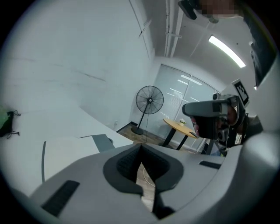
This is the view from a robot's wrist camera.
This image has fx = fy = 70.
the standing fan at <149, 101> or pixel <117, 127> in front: pixel <117, 127>
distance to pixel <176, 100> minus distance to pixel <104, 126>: 1.60 metres
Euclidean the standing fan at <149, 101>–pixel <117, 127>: 1.08 metres
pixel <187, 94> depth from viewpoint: 1.90 metres
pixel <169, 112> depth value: 2.14 metres
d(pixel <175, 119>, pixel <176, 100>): 0.68 metres
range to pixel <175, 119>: 2.12 metres
